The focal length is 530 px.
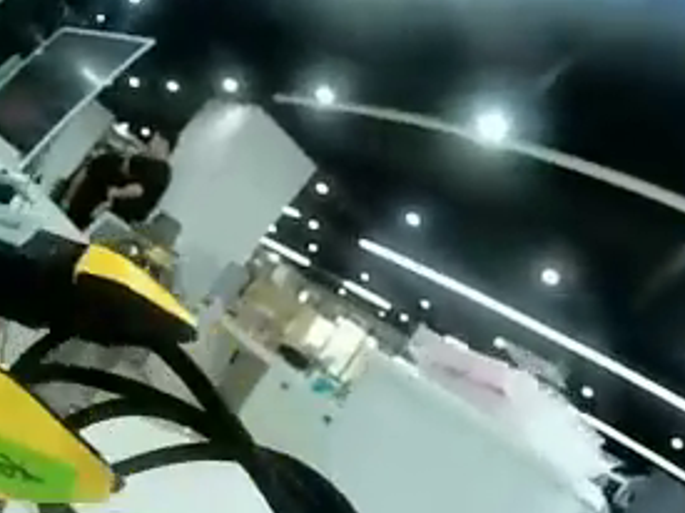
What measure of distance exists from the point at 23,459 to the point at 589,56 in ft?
9.678

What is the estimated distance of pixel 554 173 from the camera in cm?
348.0

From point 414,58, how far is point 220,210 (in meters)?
2.581

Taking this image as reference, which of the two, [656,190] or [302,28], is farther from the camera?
[302,28]

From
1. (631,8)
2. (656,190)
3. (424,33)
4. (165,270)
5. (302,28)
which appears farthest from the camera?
(302,28)

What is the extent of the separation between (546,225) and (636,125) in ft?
5.003

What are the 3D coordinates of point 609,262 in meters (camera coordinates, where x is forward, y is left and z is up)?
(3.764, -2.063, 0.026)

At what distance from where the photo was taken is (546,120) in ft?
10.144

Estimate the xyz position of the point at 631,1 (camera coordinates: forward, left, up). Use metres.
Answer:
(1.986, -1.261, 1.273)

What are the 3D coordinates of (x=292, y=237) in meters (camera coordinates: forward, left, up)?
(5.844, 0.548, 0.216)

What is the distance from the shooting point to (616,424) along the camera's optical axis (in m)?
4.873

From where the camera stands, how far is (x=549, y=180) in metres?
3.577

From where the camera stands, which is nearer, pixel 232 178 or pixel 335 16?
pixel 335 16

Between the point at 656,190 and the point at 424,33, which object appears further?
the point at 424,33

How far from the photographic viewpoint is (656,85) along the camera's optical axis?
2262 mm

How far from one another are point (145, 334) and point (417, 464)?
64.6 cm

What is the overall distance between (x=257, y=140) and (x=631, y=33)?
12.857 feet

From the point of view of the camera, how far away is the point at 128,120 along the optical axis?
5416 millimetres

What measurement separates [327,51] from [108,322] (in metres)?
4.269

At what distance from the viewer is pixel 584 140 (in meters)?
2.990

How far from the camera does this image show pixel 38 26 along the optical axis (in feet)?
4.459

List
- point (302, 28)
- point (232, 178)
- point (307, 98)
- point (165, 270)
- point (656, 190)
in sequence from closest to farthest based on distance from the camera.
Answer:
1. point (165, 270)
2. point (656, 190)
3. point (302, 28)
4. point (307, 98)
5. point (232, 178)

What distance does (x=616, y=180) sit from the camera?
9.031ft
